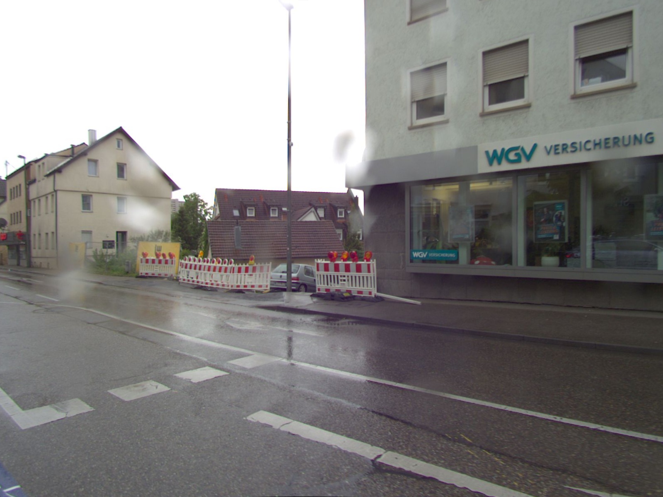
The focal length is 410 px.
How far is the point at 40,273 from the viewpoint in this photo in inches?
1163

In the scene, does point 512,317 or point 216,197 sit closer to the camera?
point 512,317

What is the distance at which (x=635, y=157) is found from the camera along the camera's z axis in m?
8.34

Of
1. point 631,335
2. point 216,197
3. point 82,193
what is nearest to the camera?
point 631,335

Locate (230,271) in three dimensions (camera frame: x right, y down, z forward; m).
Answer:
(-4.03, 0.90, 16.27)

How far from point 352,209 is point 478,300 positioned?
36640 millimetres

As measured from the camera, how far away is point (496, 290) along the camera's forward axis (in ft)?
33.6

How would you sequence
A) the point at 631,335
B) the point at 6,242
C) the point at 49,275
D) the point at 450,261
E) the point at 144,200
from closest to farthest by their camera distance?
the point at 631,335, the point at 450,261, the point at 49,275, the point at 144,200, the point at 6,242

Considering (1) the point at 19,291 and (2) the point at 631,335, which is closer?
(2) the point at 631,335

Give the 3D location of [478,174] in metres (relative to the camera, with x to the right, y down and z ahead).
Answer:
(3.46, -1.69, 10.03)

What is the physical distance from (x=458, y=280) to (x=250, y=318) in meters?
8.20

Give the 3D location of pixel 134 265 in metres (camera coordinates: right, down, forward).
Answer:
(-11.53, 0.98, 23.48)

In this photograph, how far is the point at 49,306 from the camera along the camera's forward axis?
39.4 feet

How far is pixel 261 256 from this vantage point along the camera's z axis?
1255 inches

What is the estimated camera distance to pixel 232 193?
50.7 metres

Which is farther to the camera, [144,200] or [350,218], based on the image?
[350,218]

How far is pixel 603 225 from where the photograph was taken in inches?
344

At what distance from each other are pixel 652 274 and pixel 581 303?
138 centimetres

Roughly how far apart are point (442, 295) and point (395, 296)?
4.37ft

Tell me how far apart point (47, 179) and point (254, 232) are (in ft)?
57.9

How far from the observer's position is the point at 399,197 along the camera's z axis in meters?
11.6

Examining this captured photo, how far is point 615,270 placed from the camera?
8599 millimetres

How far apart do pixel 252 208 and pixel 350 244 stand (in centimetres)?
1234
